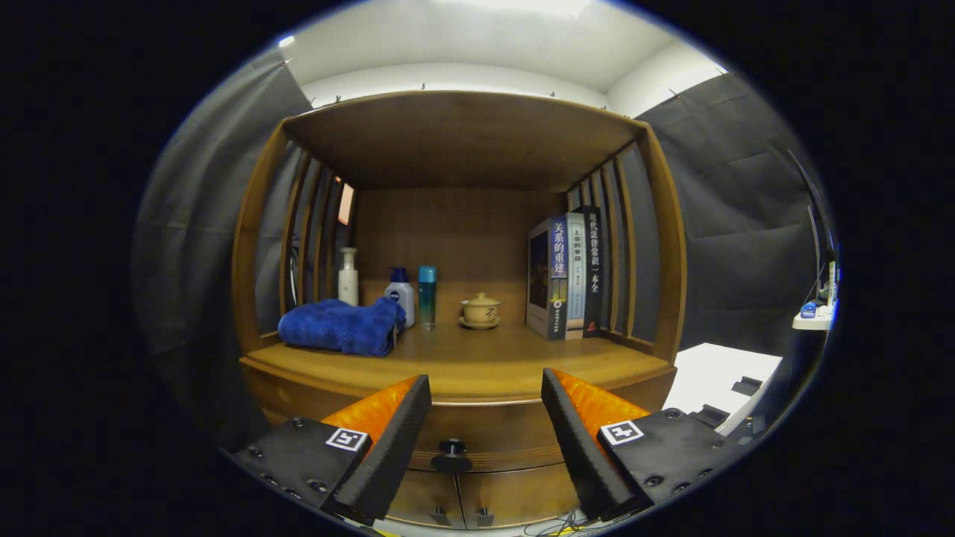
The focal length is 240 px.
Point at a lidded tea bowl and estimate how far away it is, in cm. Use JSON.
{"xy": [480, 309], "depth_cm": 48.0}
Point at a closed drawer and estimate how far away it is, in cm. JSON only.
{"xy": [485, 432], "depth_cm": 20.0}
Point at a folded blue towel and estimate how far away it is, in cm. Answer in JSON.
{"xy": [342, 326], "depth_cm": 26.9}
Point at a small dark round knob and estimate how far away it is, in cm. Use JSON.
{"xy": [451, 450], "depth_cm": 19.3}
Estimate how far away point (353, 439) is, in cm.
6.0
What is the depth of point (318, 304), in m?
0.333
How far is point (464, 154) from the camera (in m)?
0.393
